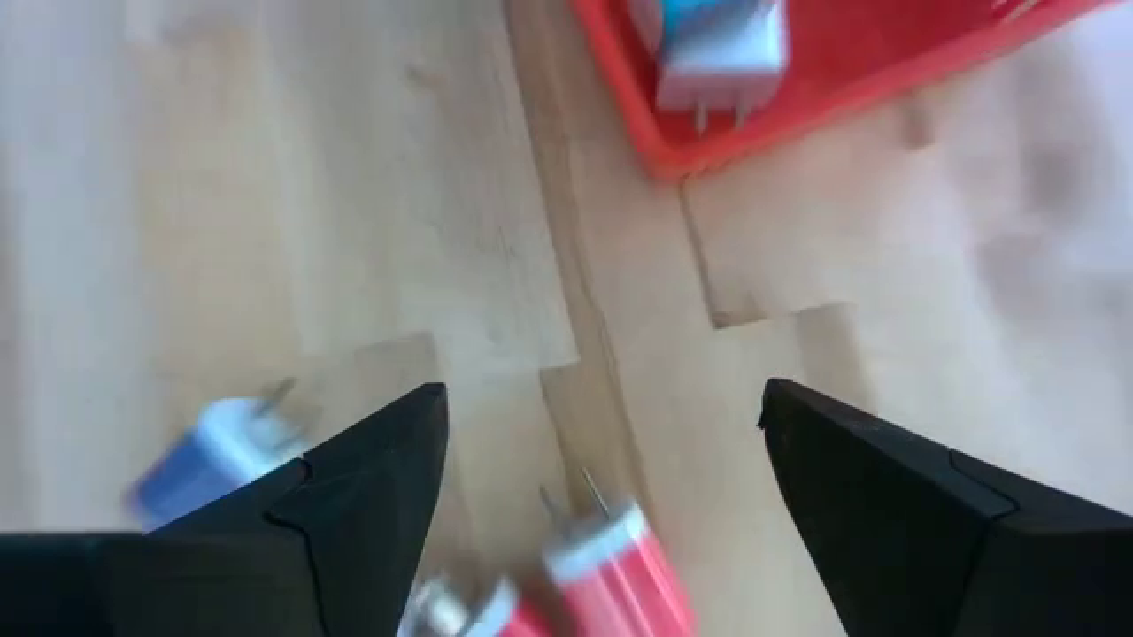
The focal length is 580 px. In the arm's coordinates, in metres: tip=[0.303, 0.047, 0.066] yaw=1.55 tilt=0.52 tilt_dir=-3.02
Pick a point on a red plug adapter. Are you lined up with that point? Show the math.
Red plug adapter: pixel (602, 570)
Spot straight below the gripper: (618, 413)
Error right in the image ≈ -0.005 m
Error up in the image ≈ -0.039 m
Image right, in the arm's axes = (cos(yaw), sin(yaw)) = (cos(1.55), sin(1.55)) = (0.021, 1.000)
Image up, in the arm's axes = (-sin(yaw), cos(yaw)) = (-1.000, 0.021)
Move = error right × image right + error up × image up = -0.005 × (0.021, 1.000) + (-0.039) × (-1.000, 0.021) = (0.039, -0.006) m
Goal = tip + move = (0.303, 0.047) + (0.039, -0.006) = (0.342, 0.041) m
Distance to move = √(0.039² + (-0.006)²) = 0.039 m
Lined up (within 0.02 m)? 0.039 ≥ 0.02, so no
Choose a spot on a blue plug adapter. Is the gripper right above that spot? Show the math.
Blue plug adapter: pixel (197, 455)
Spot straight below the gripper: (618, 413)
Error right in the image ≈ -0.115 m
Error up in the image ≈ -0.011 m
Image right, in the arm's axes = (cos(yaw), sin(yaw)) = (cos(1.55), sin(1.55)) = (0.021, 1.000)
Image up, in the arm's axes = (-sin(yaw), cos(yaw)) = (-1.000, 0.021)
Move = error right × image right + error up × image up = -0.115 × (0.021, 1.000) + (-0.011) × (-1.000, 0.021) = (0.009, -0.115) m
Goal = tip + move = (0.303, 0.047) + (0.009, -0.115) = (0.312, -0.068) m
Distance to move = √(0.009² + (-0.115)²) = 0.115 m
Lined up (within 0.02 m)? 0.115 ≥ 0.02, so no
